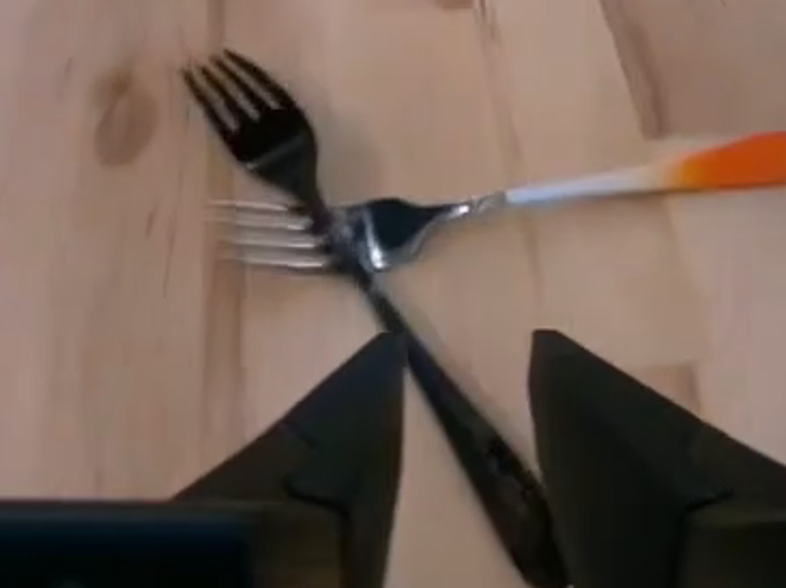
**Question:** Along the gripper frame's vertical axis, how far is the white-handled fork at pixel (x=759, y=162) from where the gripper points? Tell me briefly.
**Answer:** Target offset 0.7 cm up.

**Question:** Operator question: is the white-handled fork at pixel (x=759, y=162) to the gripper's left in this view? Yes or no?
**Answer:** No.

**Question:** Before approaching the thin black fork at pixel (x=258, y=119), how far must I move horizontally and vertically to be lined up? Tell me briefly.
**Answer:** About 5.6 cm to the left and 2.0 cm up.

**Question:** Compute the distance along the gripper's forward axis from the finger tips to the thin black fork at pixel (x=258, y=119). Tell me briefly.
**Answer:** 10.9 cm ahead.

